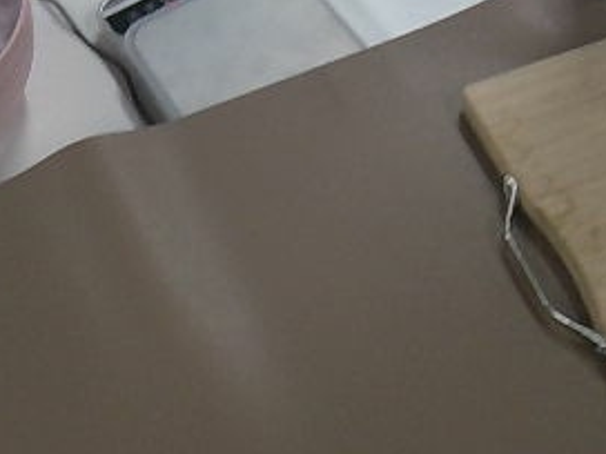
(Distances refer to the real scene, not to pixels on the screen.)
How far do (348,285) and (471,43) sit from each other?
174 millimetres

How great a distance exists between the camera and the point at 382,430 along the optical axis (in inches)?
19.87

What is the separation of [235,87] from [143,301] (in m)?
0.208

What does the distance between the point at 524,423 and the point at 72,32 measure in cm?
47.9

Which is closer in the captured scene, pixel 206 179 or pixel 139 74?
pixel 206 179

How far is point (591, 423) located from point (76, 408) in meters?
0.256

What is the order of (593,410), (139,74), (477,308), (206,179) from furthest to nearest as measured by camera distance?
(139,74) > (206,179) > (477,308) > (593,410)

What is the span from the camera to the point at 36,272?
1.865 ft

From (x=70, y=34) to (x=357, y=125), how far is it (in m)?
0.300

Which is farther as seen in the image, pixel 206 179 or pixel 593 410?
pixel 206 179

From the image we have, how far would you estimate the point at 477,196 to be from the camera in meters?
0.570

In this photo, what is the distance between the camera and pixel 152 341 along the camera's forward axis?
0.541m

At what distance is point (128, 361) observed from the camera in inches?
21.09

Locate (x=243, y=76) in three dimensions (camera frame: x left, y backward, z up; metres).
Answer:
(0.041, -0.714, 0.103)

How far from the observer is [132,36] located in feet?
2.452

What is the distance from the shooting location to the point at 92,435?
516mm

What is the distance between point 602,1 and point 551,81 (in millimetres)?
77

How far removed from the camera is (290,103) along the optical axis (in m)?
0.613

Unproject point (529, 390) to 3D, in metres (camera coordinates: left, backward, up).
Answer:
(-0.111, -0.509, -0.081)

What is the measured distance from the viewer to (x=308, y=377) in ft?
1.715

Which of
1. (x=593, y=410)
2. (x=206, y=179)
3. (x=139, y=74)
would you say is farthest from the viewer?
(x=139, y=74)

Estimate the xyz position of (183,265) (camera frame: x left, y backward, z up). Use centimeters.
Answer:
(6.5, -56.3, -2.1)

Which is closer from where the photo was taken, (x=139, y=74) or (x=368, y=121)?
(x=368, y=121)
